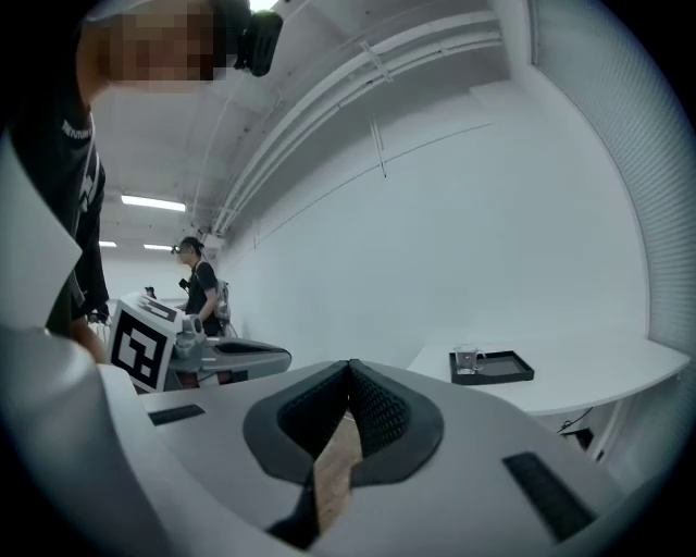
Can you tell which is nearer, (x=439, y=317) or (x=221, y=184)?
(x=439, y=317)

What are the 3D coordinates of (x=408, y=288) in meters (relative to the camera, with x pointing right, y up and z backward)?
(0.380, -0.078, -1.009)

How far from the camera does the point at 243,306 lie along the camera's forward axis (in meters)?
2.83

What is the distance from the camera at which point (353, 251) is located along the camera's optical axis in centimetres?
128.1

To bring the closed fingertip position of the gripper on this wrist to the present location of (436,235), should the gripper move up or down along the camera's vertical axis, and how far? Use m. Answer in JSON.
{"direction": "up", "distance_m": 0.301}

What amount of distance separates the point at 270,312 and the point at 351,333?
1380mm

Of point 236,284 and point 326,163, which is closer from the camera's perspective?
point 326,163

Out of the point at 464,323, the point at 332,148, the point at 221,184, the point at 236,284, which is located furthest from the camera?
the point at 236,284

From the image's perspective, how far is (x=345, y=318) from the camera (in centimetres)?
130.9

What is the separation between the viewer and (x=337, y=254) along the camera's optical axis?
138.2 cm

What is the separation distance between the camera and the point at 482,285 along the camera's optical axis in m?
0.75

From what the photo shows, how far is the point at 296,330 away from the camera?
1.72 m

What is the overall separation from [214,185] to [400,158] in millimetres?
3359

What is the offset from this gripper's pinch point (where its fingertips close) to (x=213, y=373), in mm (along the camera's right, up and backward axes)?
(-137, -50, -24)

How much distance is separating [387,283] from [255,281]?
2.23 meters

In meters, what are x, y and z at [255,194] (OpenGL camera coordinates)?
(-1.809, 1.596, -2.740)

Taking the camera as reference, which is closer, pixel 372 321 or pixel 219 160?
pixel 372 321

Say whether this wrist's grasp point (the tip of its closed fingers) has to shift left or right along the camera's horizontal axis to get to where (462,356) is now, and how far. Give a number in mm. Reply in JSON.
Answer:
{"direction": "right", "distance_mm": 414}

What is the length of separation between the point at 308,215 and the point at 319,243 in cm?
38.1

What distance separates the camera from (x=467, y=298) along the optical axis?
0.79 meters

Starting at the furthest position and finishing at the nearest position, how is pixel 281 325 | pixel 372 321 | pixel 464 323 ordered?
pixel 281 325 > pixel 372 321 > pixel 464 323

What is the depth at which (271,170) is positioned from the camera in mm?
1681

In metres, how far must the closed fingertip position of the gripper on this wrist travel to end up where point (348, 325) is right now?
1.23

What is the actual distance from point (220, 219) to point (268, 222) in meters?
1.25

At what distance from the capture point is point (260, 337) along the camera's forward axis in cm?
232.8

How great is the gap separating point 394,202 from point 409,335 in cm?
90.8

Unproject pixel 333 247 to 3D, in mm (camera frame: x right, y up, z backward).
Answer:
(-134, 255, -1420)
